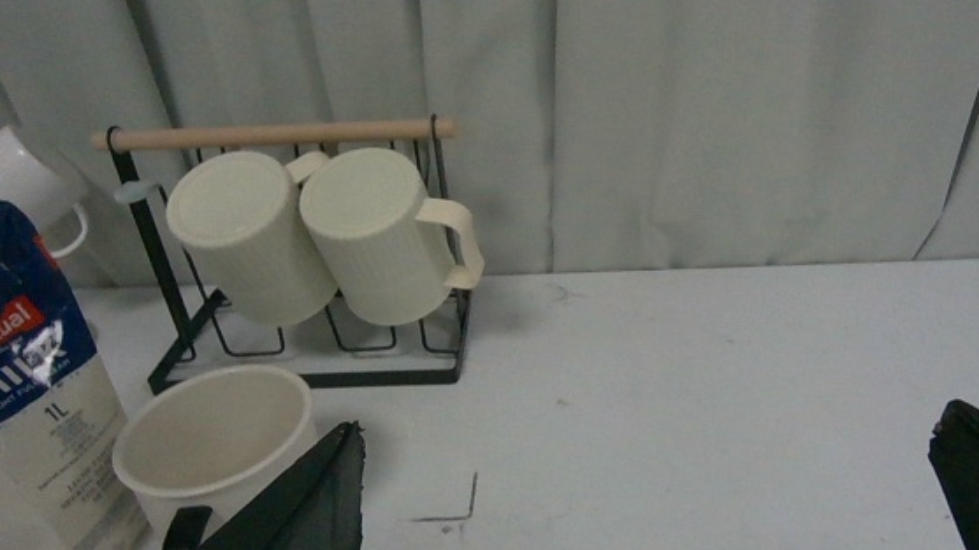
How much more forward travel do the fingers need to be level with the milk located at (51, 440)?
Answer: 16.3 cm.
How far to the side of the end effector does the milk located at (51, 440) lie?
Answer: Left 24.7 cm.
